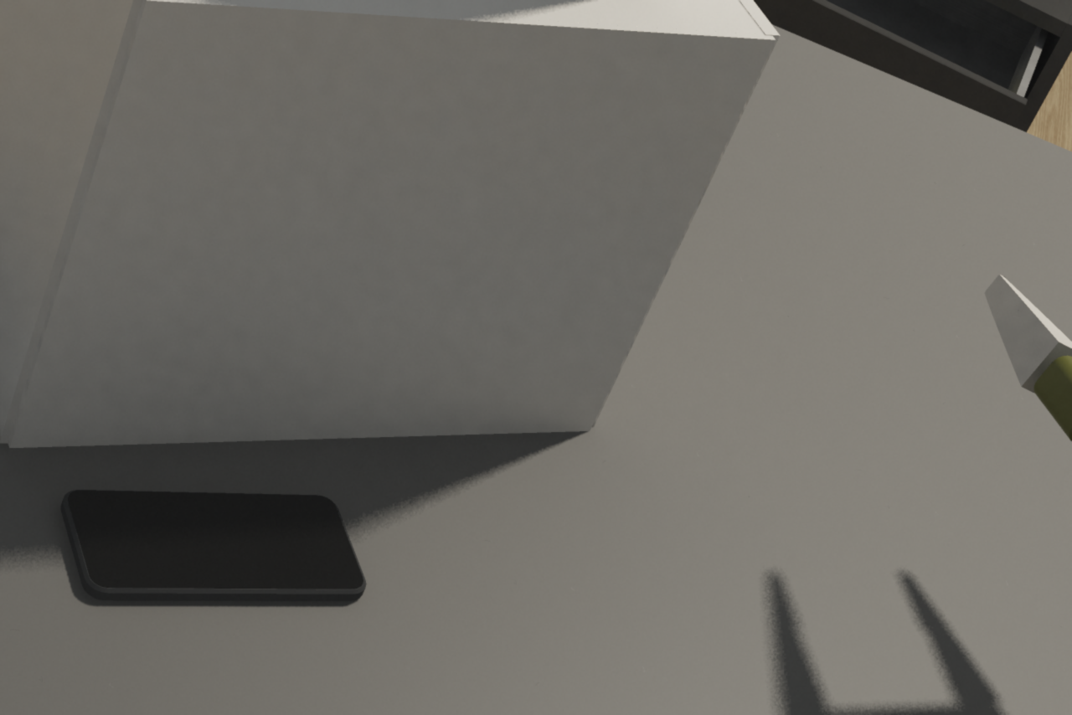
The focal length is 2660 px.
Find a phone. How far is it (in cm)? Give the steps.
Location: (210, 547)
Edges: (70, 544), (352, 547)
Size in pixels = sqrt((352 - 70)^2 + (547 - 544)^2) = 282 px
Actual size ≈ 14.5 cm
Distance = focal length * actual size / size in pixels = 2660 * 14.5 / 282 = 136.8 cm
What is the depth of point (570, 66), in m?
1.29
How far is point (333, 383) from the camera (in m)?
1.38
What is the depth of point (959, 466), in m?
1.59
